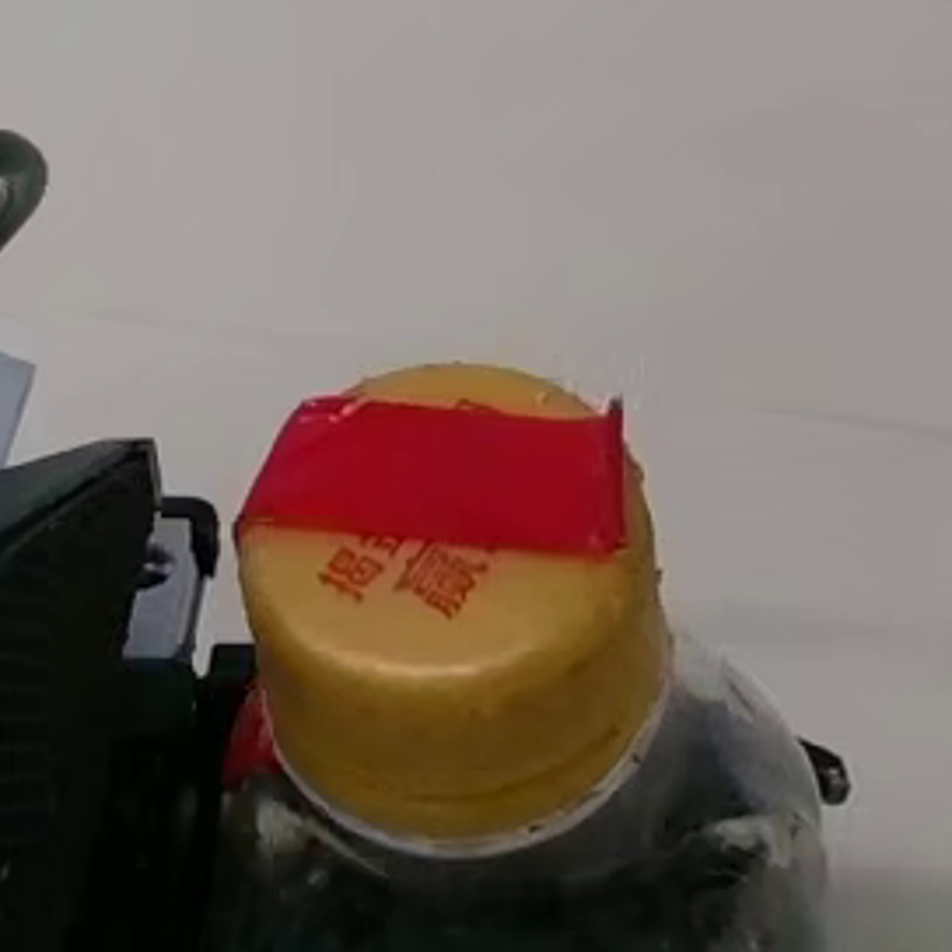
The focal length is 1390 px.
Q1. how big is the red label strip lengthwise
(in metres)
A1. 0.028

Q2. I want to know how far the bottle is from the camera. (in metres)
A2. 0.107

Q3. Distance of the yellow cap at pixel x=453, y=687 relative to the bottle at pixel x=523, y=859? (in metres)
A3. 0.023

